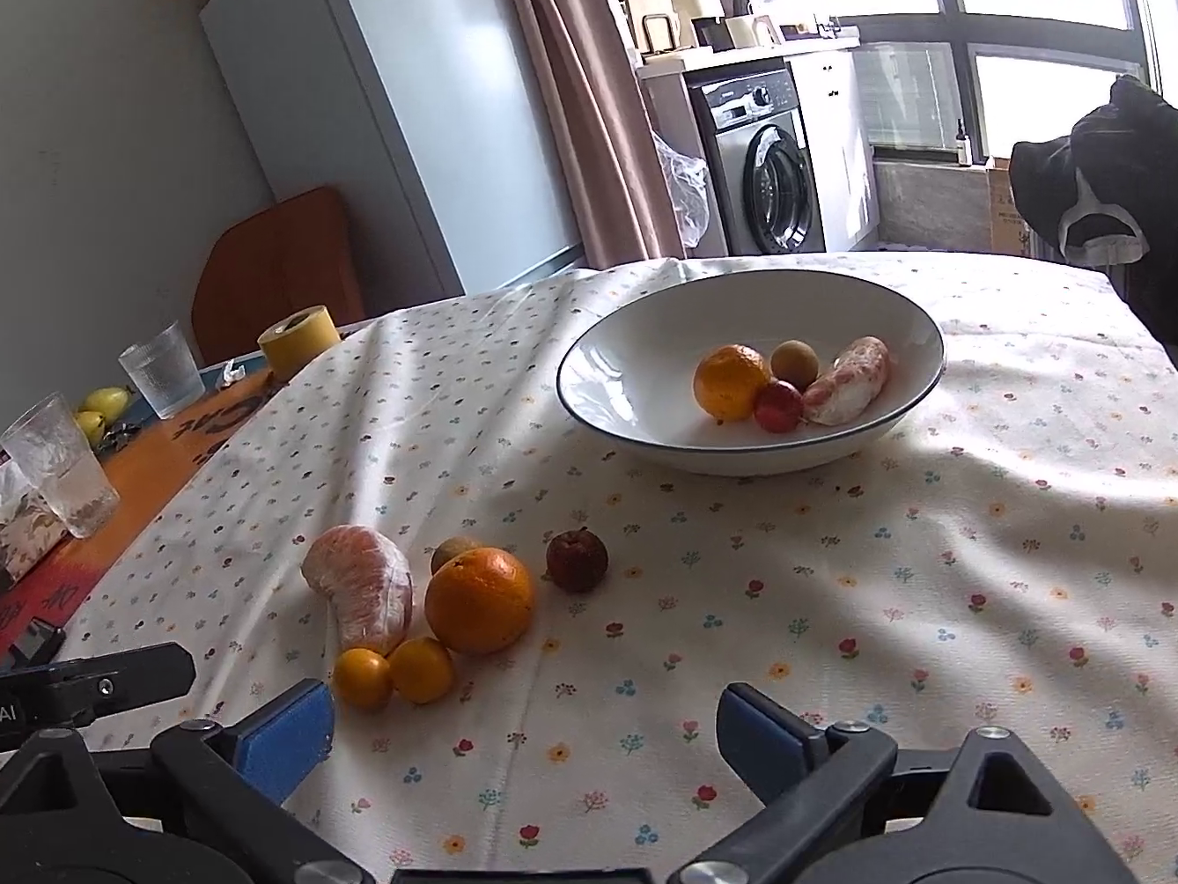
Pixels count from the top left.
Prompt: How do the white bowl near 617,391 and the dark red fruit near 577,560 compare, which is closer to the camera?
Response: dark red fruit

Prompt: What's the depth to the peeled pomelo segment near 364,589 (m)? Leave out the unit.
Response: 0.289

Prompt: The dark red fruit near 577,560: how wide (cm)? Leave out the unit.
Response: 2.6

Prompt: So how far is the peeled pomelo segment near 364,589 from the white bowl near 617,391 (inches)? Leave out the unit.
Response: 7.0

